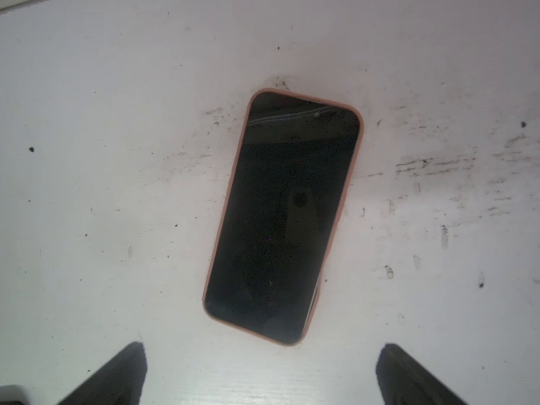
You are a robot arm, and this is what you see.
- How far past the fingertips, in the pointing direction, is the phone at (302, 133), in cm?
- approx. 10.0 centimeters
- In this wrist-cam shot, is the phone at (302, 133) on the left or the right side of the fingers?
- right
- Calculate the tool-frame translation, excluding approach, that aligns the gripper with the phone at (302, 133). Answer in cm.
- right: 2.9 centimeters; up: 6.1 centimeters
